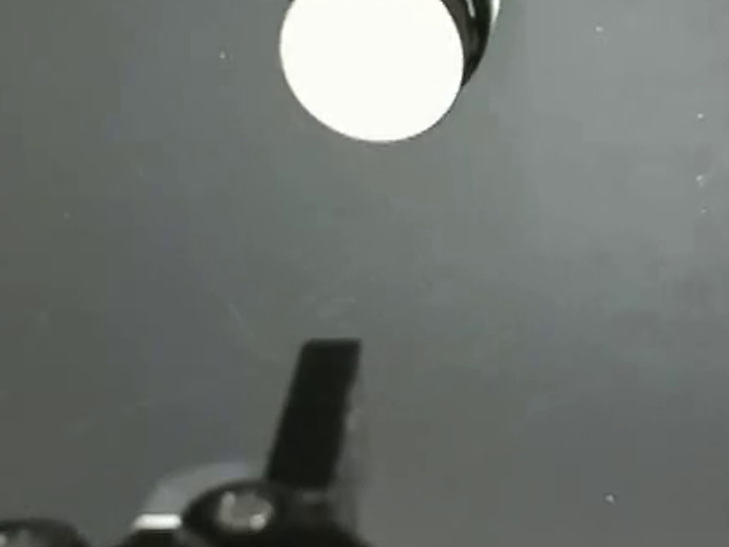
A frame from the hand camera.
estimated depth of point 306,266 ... 0.57 meters
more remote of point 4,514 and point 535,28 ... point 4,514
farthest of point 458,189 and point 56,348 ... point 56,348
